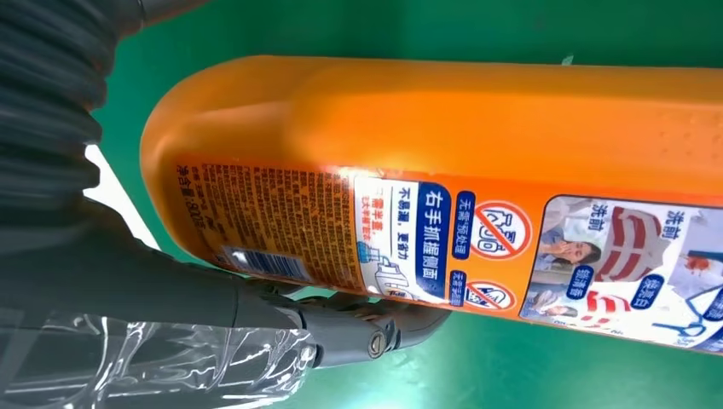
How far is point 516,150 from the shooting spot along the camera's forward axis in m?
0.09

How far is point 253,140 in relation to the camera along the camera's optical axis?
0.341 ft

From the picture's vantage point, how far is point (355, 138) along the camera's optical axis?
0.318ft

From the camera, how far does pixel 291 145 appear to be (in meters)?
0.10

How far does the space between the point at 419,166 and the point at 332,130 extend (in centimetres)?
2.5

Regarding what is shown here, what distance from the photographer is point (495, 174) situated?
8.7cm

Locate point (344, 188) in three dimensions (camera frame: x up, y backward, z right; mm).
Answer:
(6, -100, -4)

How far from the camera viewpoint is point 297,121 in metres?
0.10

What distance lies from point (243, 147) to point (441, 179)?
5.6 centimetres

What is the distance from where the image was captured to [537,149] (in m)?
0.09

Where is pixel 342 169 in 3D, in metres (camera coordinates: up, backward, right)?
(0.011, -0.098, -0.005)

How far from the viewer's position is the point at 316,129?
0.10m

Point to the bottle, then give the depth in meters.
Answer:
(444,145), 0.091 meters

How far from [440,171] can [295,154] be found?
39 mm
